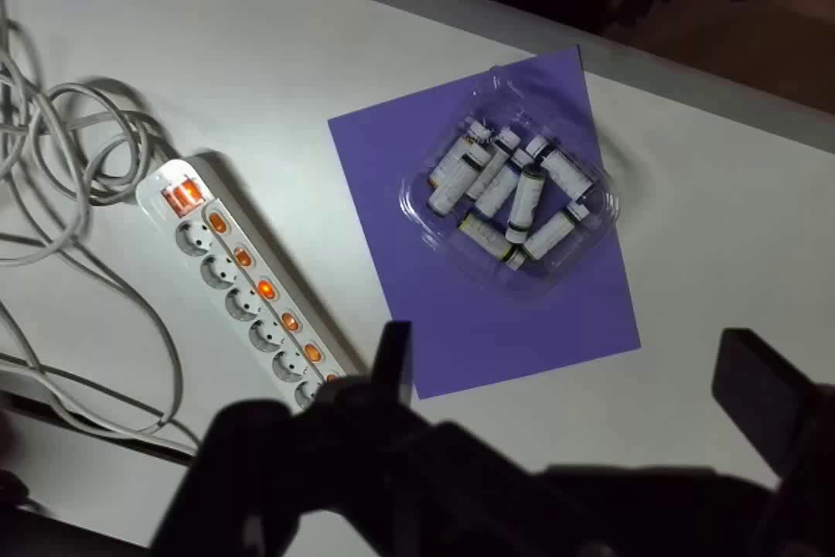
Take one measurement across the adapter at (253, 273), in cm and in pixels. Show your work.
True size ≈ 8.6 cm
Endpoints: (212, 304), (277, 257)
Size in pixels = √((277 − 212)² + (304 − 257)²) = 80 px
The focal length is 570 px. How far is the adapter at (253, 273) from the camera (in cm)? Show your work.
Depth = focal length × true size / size in pixels = 570 × 8.6 / 80 = 61.3 cm
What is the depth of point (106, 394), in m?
0.687
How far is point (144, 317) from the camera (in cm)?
65.6
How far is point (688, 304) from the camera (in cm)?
61.6
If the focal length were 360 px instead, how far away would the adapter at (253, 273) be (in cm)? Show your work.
Depth = focal length × true size / size in pixels = 360 × 8.6 / 80 = 38.7 cm
